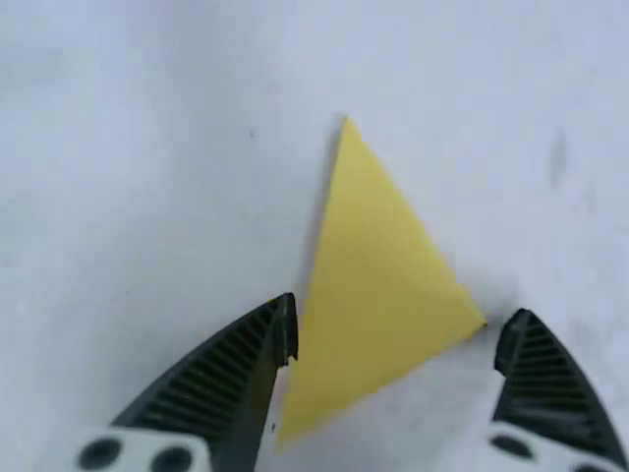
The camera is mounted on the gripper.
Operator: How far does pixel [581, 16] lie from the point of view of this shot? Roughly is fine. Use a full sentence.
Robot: Relative to the camera, pixel [581, 16] sits at a depth of 5 in.
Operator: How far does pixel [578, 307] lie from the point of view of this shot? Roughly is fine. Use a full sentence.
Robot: Relative to the camera, pixel [578, 307] sits at a depth of 5 in.
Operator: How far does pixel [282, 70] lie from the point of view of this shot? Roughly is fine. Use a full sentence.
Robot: Relative to the camera, pixel [282, 70] sits at a depth of 6 in.
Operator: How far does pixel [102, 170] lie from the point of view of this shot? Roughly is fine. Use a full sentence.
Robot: Relative to the camera, pixel [102, 170] sits at a depth of 7 in.
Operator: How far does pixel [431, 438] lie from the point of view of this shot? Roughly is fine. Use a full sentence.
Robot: Relative to the camera, pixel [431, 438] sits at a depth of 6 in.
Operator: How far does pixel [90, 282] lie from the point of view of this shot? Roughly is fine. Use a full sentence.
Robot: Relative to the camera, pixel [90, 282] sits at a depth of 7 in.
